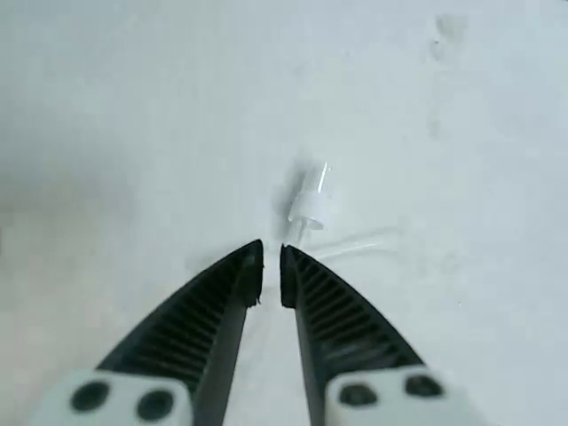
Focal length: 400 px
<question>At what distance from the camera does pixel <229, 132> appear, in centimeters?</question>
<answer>30.8 cm</answer>
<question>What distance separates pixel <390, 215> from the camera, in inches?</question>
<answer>13.0 in</answer>
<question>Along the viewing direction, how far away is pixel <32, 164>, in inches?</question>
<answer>10.3 in</answer>
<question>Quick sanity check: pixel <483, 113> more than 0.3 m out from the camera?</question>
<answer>yes</answer>
